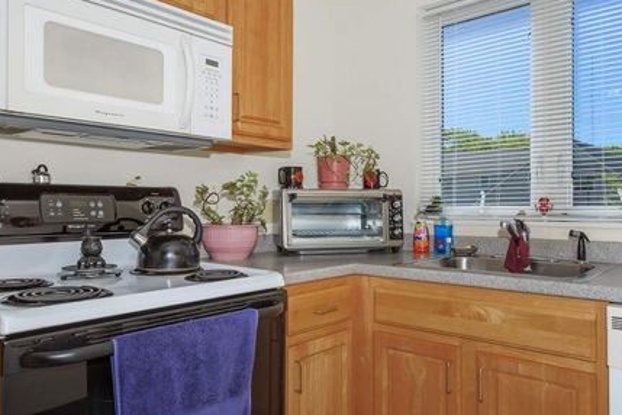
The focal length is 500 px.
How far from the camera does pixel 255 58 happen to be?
213 cm

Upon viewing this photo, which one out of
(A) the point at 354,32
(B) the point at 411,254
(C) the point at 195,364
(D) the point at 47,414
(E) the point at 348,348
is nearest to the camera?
(D) the point at 47,414

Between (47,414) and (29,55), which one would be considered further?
(29,55)

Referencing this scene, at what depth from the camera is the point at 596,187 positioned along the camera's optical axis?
2.09 m

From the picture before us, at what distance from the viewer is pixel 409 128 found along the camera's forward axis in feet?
8.75

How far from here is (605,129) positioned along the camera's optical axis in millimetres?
2075

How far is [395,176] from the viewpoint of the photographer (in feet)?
8.92

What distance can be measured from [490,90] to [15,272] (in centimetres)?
213

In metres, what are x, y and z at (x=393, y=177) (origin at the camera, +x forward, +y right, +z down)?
(2.72, 0.46, -0.16)

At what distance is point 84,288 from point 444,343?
117cm

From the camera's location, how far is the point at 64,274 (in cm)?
162

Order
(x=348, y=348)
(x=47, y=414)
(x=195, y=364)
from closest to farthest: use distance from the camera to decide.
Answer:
(x=47, y=414)
(x=195, y=364)
(x=348, y=348)

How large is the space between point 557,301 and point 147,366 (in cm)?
118

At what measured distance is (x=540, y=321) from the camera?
1.52 meters

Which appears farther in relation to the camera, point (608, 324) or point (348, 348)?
point (348, 348)

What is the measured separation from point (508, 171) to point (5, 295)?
2.05m

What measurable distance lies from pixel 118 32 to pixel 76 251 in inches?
29.8

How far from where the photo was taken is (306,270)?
179 cm

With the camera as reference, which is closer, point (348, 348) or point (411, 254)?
point (348, 348)

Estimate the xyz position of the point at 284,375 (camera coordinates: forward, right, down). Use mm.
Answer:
(1671, -83, 555)

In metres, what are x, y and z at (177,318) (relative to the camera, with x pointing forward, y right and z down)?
(1.33, -0.34, 0.29)

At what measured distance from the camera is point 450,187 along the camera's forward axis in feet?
8.40

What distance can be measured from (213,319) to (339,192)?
1070 mm
